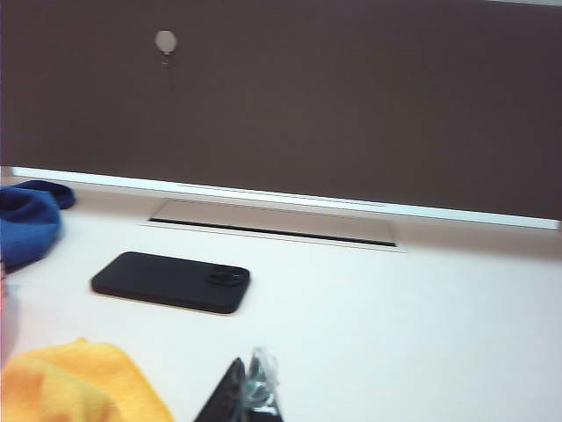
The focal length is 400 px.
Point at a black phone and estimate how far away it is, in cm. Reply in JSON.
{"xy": [204, 286], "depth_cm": 43.7}
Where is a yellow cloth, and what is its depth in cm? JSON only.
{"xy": [79, 381], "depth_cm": 25.9}
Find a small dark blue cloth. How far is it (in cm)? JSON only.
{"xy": [30, 204], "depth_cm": 52.2}
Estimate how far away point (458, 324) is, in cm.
42.4
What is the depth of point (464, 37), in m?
0.592
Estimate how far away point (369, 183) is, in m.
0.691
